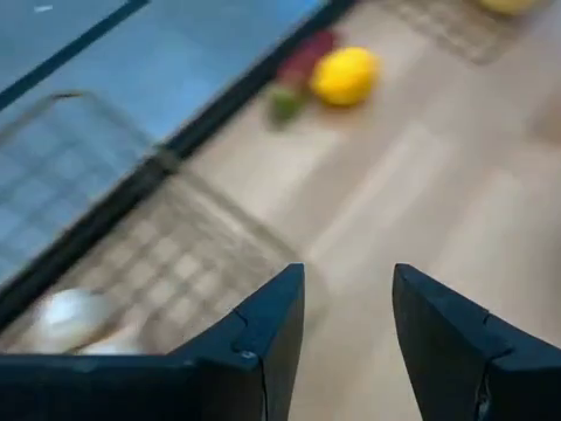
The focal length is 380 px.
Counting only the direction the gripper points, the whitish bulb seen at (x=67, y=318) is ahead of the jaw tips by 5 inches.
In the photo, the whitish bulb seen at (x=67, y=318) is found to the left of the gripper.
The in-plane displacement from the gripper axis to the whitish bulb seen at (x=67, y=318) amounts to 7 inches left and 4 inches down.
